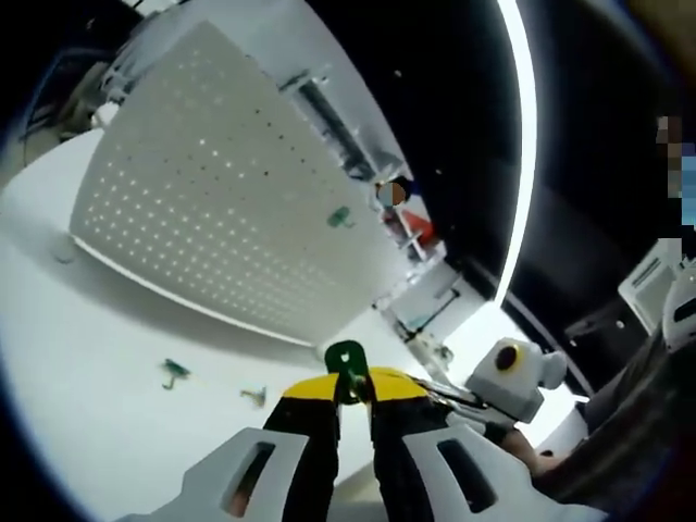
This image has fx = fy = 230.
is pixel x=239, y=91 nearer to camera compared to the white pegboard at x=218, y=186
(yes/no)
yes

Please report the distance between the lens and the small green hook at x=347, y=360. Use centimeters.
12.3

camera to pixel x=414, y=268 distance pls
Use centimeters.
494.1

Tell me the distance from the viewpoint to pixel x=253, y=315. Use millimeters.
462

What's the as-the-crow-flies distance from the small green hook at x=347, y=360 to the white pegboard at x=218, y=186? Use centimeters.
28.8

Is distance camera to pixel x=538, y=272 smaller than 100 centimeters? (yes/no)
no

